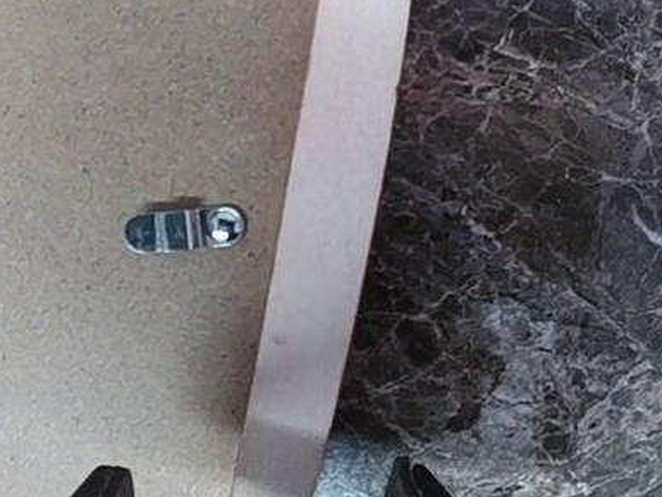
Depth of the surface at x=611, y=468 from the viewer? 12.1 centimeters.
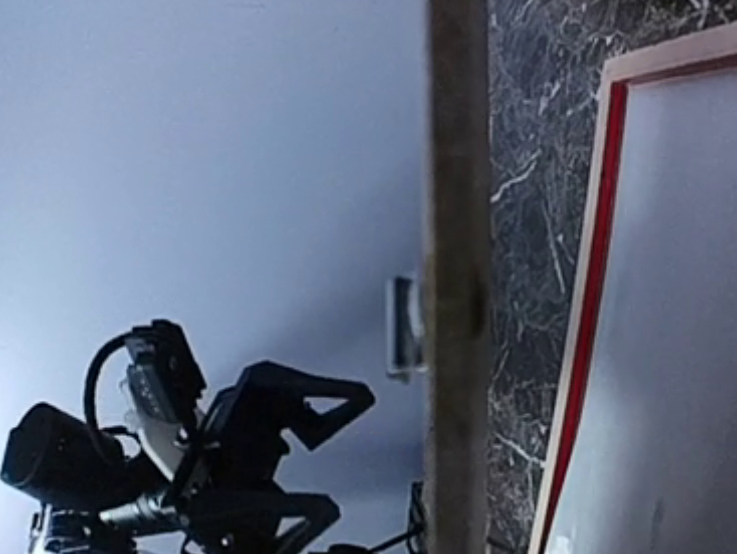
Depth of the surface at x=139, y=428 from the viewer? 36.2 centimeters.
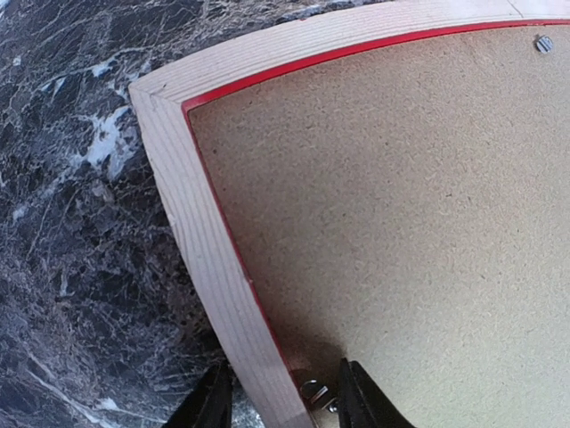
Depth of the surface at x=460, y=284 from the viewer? 9.9 centimeters.
